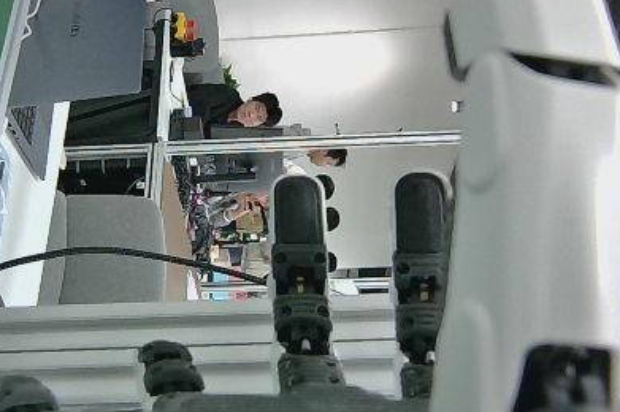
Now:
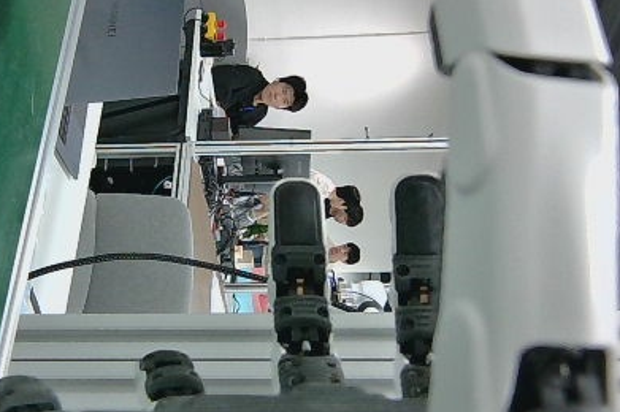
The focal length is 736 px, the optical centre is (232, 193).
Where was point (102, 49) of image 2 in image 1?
[66, 49]
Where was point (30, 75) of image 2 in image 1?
out of view
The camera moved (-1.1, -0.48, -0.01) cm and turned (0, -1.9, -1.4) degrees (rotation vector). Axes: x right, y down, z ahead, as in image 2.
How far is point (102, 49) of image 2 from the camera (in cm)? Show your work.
Same point in image 1: (66, 49)
Lens distortion: small
Corrected for the turn = (66, 49) rotated by (0, 1.9, 1.4) degrees = (95, 46)
Parallax in x = 95 - 102 = -7 px, too small to triangulate
Estimated depth ≈ 112.1 cm
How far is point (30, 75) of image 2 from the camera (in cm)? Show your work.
Same point in image 1: out of view, so can't triangulate
Estimated depth ≈ 35.4 cm
